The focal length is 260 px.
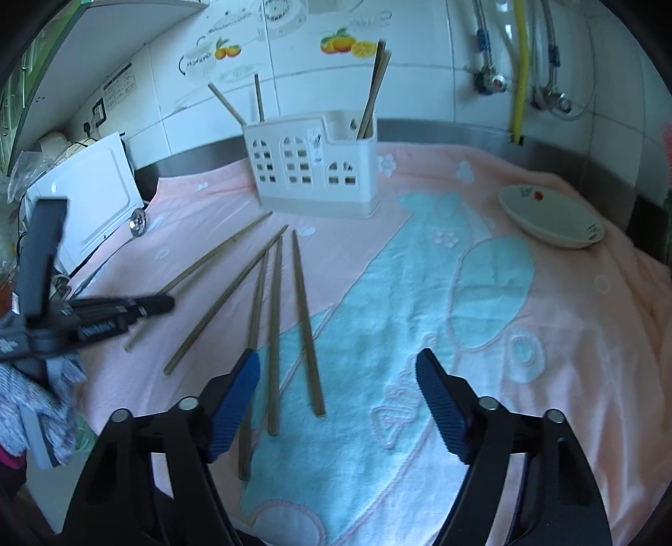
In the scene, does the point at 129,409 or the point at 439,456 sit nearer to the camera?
the point at 439,456

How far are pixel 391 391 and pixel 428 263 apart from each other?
14.5cm

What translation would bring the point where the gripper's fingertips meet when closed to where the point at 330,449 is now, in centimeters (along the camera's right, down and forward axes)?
(-0.4, 6.3, 0.6)

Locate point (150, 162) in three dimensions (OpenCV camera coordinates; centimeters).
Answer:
(-52.5, -34.9, 53.1)

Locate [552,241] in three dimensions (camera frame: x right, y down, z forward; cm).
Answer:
(27.6, -5.7, 23.9)

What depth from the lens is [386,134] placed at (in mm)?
390

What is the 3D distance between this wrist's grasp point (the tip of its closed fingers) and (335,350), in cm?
6.3

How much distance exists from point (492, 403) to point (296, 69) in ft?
1.753

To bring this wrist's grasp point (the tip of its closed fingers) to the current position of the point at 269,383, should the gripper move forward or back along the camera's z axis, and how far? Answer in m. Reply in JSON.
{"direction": "forward", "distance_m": 0.043}

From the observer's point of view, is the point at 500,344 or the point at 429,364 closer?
the point at 429,364

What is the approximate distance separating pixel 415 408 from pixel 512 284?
0.163 meters

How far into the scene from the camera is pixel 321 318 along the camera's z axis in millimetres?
217

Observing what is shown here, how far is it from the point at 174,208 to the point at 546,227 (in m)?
0.697

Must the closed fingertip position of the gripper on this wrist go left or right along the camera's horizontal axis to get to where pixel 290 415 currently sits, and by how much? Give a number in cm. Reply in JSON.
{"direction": "left", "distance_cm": 3.1}

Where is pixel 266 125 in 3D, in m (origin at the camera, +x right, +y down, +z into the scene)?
(-0.092, -0.216, 0.292)

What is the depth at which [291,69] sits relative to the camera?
0.350 m

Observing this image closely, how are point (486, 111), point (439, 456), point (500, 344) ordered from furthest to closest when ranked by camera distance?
point (486, 111) > point (500, 344) > point (439, 456)

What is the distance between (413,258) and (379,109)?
0.309m

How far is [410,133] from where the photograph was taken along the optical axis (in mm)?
378

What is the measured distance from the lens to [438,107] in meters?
0.351

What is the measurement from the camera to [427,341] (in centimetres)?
18.6

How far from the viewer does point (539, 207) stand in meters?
0.313

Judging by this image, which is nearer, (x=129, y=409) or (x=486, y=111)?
(x=129, y=409)

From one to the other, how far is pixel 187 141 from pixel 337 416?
655mm

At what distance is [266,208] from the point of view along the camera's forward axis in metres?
0.396

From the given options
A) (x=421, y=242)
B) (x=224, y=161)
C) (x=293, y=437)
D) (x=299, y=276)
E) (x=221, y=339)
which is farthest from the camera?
(x=224, y=161)

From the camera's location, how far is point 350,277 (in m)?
0.252
